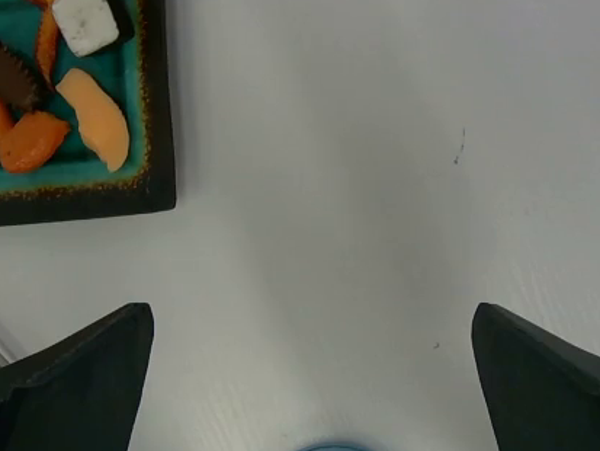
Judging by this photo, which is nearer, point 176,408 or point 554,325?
point 554,325

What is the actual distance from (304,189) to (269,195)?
24mm

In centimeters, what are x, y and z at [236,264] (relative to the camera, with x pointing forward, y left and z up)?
(39.3, 4.4, -2.7)

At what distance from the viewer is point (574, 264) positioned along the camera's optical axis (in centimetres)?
35.7

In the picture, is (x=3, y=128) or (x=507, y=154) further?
(x=3, y=128)

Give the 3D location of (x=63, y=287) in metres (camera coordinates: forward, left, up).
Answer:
(0.413, 0.171, -0.045)

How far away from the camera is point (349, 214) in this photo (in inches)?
15.05

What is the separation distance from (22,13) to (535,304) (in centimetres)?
41.1

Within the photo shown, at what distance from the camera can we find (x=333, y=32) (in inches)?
15.40

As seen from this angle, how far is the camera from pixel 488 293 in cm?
36.5

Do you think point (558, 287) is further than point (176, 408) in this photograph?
No

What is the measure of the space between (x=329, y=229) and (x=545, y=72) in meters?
0.174

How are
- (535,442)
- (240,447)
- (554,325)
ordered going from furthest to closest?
1. (240,447)
2. (554,325)
3. (535,442)

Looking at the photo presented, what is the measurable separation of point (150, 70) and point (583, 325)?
0.330 metres

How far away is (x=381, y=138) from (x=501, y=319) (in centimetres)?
26.5

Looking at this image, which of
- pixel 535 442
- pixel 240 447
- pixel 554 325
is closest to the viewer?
pixel 535 442

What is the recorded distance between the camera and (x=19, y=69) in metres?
0.391

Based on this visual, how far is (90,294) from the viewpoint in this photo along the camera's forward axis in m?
0.409

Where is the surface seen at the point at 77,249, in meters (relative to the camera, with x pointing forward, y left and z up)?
(0.413, 0.160, -0.017)

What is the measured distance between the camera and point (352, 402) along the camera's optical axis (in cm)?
37.5

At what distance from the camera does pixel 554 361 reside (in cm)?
10.0

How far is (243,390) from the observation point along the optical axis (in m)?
0.387

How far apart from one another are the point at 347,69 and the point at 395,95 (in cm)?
3.7
